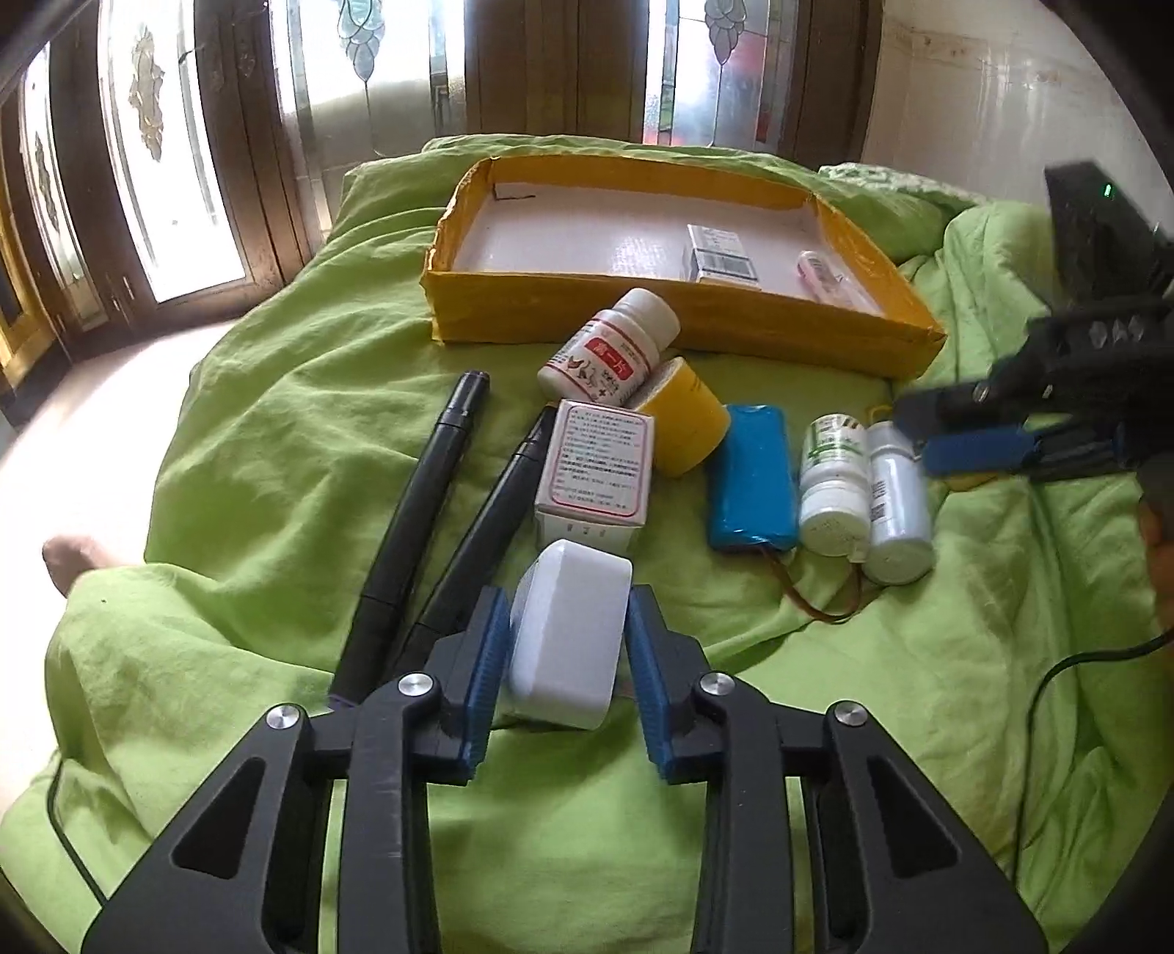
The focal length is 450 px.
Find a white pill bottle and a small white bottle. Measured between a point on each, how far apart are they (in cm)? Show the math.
White pill bottle: pixel (902, 531), depth ≈ 13.8 cm
Small white bottle: pixel (613, 352), depth ≈ 17.3 cm
Gap across the image ≈ 13.0 cm
Depth gap = 17.3 - 13.8 = 3.5 cm
Straight-line distance = √(gap across the image² + depth gap²) = √(13.0² + 3.5²) = 13.5 cm
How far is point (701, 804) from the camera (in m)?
0.081
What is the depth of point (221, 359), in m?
0.176
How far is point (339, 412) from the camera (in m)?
0.171
